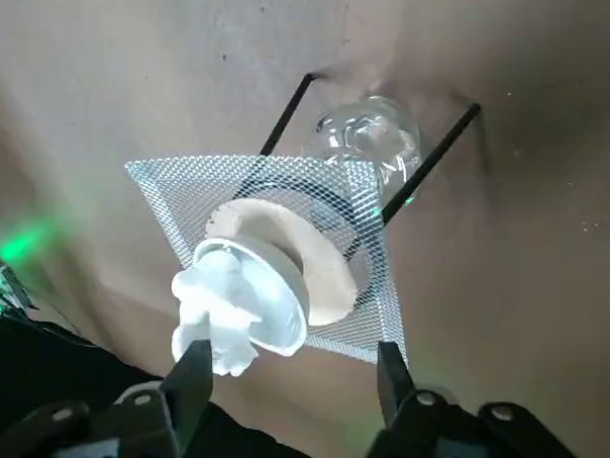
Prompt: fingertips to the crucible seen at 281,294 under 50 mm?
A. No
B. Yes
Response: B. Yes

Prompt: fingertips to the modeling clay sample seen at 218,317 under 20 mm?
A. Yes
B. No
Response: B. No

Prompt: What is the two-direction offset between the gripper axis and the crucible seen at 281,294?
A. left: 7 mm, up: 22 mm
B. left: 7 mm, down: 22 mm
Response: A. left: 7 mm, up: 22 mm

